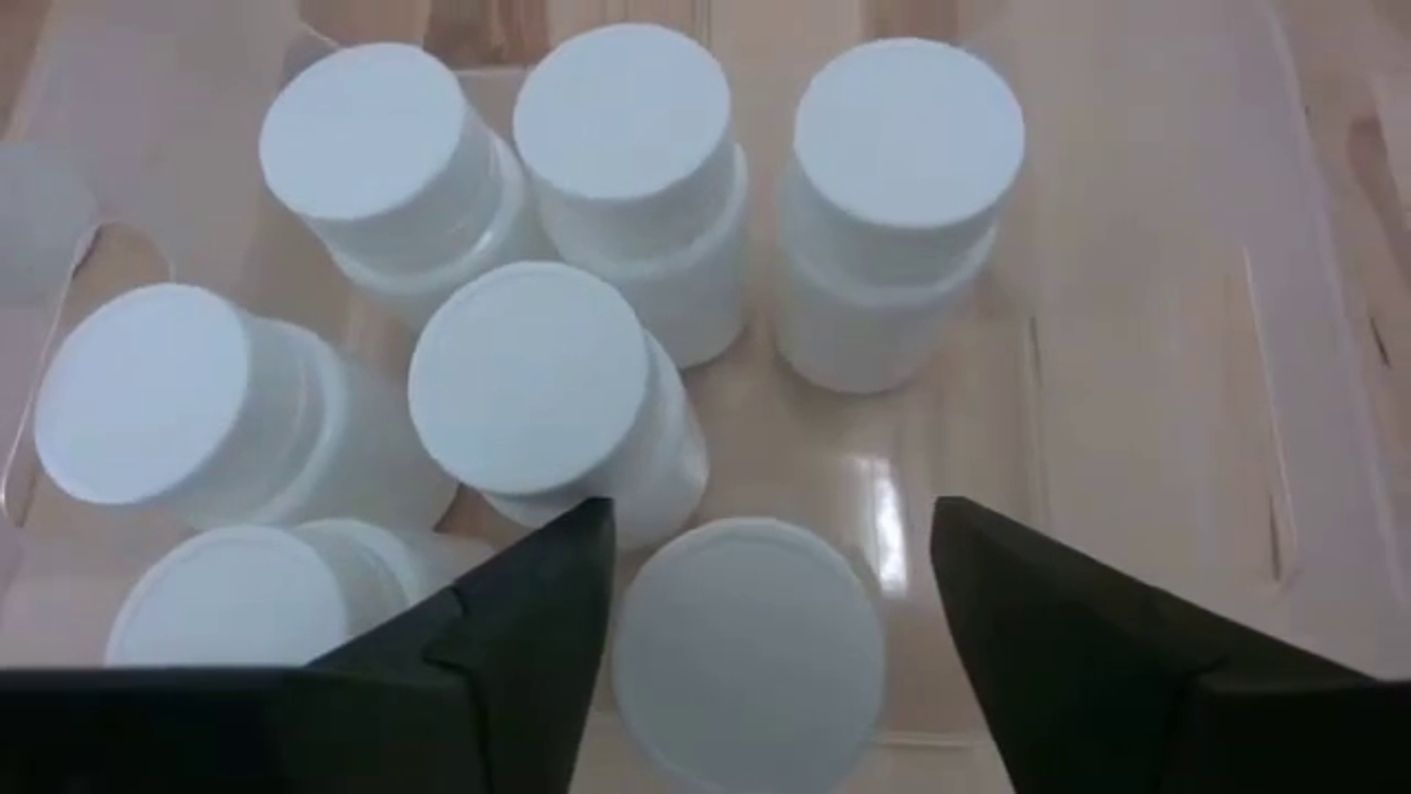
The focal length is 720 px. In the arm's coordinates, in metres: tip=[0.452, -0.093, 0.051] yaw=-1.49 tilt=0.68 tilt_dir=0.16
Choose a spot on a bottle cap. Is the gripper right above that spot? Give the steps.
Bottle cap: pixel (746, 647)
Where the gripper would land: (775, 524)
Offset right in the picture ≈ -0.004 m
Offset up in the picture ≈ -0.018 m
Picture right, in the arm's axes = (cos(yaw), sin(yaw)) = (cos(-1.49), sin(-1.49)) = (0.081, -0.997)
Picture up, in the arm's axes = (-sin(yaw), cos(yaw)) = (0.997, 0.081)
Move = offset right · picture right + offset up · picture up = -0.004 · (0.081, -0.997) + (-0.018) · (0.997, 0.081) = (-0.018, 0.003) m
Target = tip + move = (0.452, -0.093) + (-0.018, 0.003) = (0.434, -0.090) m
Length of the move = √((-0.018)² + 0.003²) = 0.018 m
Lined up (within 0.02 m)? 0.018 < 0.02, so yes
